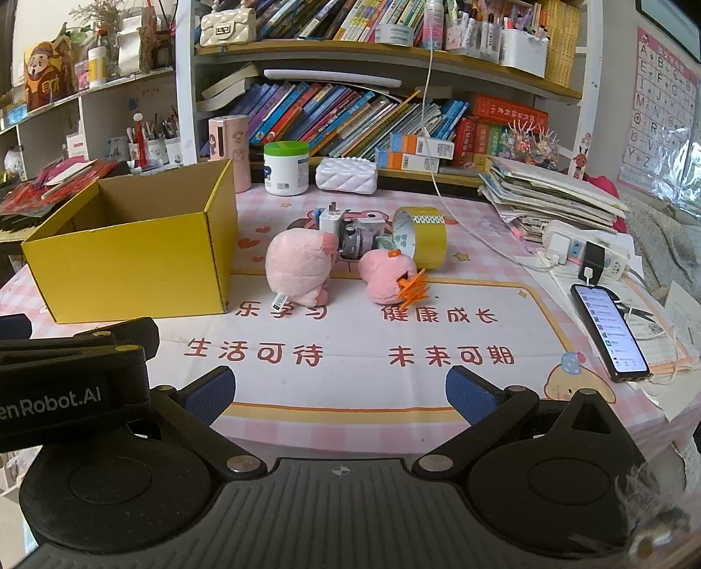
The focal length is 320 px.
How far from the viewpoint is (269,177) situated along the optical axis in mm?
620

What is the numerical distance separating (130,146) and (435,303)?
1015 mm

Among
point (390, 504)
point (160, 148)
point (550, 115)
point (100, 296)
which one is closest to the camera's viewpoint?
point (390, 504)

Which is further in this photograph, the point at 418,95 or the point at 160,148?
the point at 160,148

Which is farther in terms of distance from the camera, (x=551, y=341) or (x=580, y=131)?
(x=580, y=131)

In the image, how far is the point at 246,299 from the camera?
367 millimetres

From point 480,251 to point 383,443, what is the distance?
0.37 m

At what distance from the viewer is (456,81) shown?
27.53 inches

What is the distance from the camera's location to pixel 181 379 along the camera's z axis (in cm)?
26.6

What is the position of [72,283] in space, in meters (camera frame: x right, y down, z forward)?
(-0.292, -0.008, 0.273)

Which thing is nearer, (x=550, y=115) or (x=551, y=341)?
(x=551, y=341)

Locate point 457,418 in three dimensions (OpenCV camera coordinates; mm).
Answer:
(101, 108, 250)

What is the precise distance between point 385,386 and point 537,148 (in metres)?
0.73

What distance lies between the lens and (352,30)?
0.56 metres

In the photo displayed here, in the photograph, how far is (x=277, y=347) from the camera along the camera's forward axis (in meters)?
0.31

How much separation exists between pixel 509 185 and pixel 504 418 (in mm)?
557

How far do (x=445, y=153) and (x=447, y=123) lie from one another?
0.09 meters

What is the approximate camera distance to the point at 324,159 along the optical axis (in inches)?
25.77

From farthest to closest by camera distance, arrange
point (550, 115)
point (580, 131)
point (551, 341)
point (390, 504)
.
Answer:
point (550, 115) > point (580, 131) > point (551, 341) > point (390, 504)

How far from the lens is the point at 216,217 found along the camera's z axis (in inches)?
12.66

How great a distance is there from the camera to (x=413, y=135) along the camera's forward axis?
2.229 feet

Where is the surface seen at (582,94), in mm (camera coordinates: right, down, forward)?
(583, -469, 506)

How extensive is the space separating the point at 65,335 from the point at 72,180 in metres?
0.58
